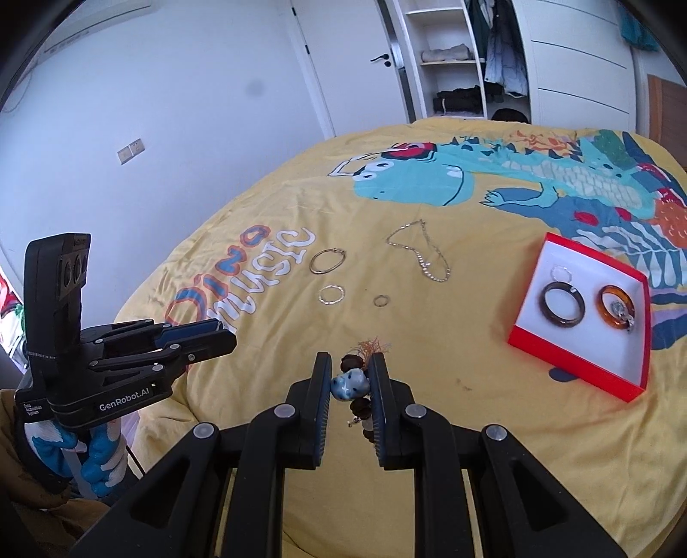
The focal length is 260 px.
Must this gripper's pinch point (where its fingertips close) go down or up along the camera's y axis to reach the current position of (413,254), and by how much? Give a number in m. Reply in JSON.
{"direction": "up", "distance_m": 0.100}

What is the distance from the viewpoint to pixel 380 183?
2.124ft

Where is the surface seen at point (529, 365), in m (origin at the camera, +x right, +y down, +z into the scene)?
(0.207, 0.083, 0.245)

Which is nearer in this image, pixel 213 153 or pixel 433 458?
pixel 433 458

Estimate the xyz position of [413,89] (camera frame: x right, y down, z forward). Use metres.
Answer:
(0.486, -1.557, 1.539)

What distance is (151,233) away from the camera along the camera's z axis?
118.7 cm

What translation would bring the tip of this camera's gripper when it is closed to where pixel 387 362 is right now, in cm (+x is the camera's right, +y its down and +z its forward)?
(4.4, 4.7, 18.0)

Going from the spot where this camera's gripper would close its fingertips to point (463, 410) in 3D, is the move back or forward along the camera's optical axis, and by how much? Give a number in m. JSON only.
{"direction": "forward", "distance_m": 0.112}

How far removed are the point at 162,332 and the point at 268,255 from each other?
1.265 ft

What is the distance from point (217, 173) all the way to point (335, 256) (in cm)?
149.8

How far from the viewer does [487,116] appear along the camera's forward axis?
1.17 m

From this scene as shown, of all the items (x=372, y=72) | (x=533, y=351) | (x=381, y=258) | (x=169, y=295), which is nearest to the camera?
(x=533, y=351)

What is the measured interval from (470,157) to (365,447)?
0.77 metres

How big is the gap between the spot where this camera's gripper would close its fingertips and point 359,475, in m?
0.17

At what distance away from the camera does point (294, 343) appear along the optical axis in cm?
36.1

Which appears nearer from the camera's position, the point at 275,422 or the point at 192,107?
the point at 275,422

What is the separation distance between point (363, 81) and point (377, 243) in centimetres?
198.4

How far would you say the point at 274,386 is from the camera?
317 mm

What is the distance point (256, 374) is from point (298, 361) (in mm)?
63

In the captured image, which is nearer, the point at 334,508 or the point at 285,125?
the point at 334,508

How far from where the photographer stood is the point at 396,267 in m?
0.41

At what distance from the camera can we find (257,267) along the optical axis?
51.3cm

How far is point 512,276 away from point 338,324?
0.866ft

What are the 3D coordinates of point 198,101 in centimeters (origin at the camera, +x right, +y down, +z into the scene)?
(-97.6, -123.6, 116.3)

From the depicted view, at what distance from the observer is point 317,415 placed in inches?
3.11

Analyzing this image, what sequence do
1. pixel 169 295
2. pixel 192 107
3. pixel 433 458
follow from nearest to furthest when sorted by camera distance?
pixel 433 458
pixel 169 295
pixel 192 107

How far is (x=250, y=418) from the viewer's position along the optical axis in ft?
0.95
